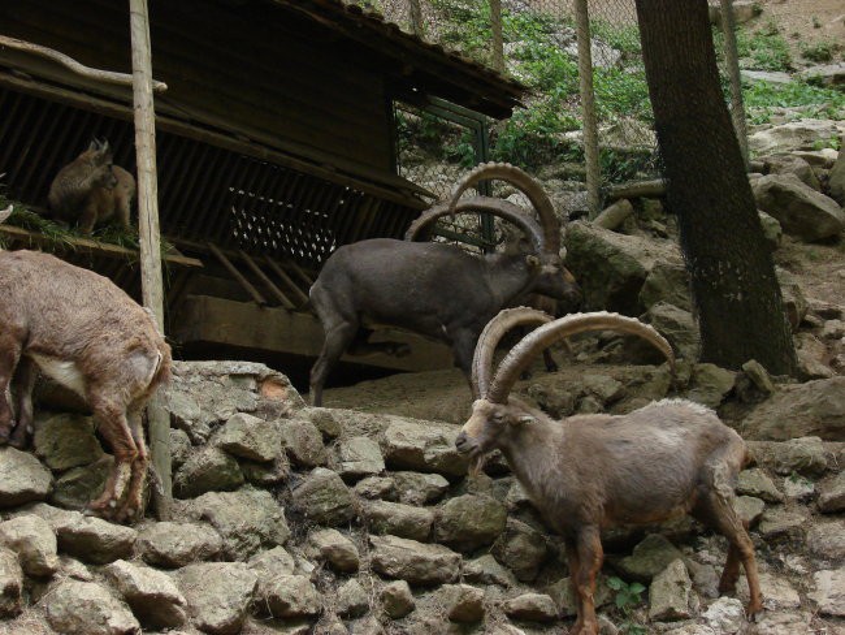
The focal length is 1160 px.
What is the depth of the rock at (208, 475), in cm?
647.3
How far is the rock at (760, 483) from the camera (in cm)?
779.3
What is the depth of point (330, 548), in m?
6.488
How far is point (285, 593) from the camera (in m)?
5.953
